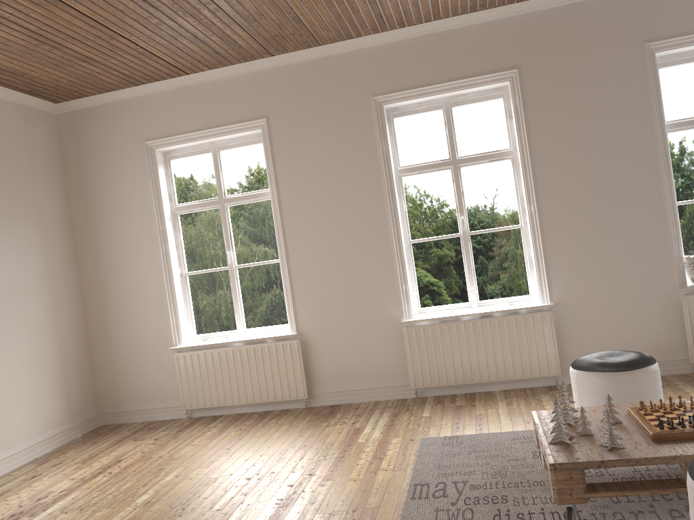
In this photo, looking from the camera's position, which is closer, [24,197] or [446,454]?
[446,454]

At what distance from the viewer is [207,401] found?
547cm

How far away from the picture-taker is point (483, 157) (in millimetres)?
5133

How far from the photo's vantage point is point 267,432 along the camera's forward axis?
4688 millimetres

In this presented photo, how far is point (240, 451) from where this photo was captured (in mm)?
4293

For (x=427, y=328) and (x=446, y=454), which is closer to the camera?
(x=446, y=454)

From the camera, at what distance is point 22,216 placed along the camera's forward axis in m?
5.16

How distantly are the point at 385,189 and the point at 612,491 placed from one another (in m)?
3.17

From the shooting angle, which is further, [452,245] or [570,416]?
[452,245]

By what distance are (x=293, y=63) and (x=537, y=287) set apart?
2848mm

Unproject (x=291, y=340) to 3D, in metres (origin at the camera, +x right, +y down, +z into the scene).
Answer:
(-0.49, 0.71, 5.29)

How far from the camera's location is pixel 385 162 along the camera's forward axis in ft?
16.9

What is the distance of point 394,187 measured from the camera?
5158 millimetres

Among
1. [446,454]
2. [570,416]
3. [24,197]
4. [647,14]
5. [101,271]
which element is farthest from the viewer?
[101,271]

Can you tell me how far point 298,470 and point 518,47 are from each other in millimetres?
3654

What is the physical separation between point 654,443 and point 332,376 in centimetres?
309

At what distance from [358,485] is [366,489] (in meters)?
0.09

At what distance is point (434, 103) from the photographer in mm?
5198

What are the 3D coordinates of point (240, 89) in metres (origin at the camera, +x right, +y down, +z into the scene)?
(-0.95, -1.52, 5.38)

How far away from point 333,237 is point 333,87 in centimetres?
130

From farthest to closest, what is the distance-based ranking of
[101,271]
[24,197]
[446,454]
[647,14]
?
[101,271] > [24,197] > [647,14] > [446,454]

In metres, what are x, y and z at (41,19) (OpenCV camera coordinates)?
(-1.99, -1.57, 3.92)

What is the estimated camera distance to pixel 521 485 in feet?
10.0
